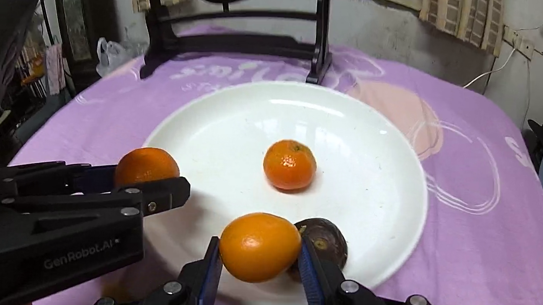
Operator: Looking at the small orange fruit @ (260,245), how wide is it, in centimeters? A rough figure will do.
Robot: 4 centimeters or so.
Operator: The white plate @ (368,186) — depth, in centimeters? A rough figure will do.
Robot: 20 centimeters from the camera.
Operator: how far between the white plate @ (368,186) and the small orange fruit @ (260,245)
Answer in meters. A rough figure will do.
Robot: Best guess: 0.14 meters.
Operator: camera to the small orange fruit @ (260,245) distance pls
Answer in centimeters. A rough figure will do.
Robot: It's 10 centimeters away.
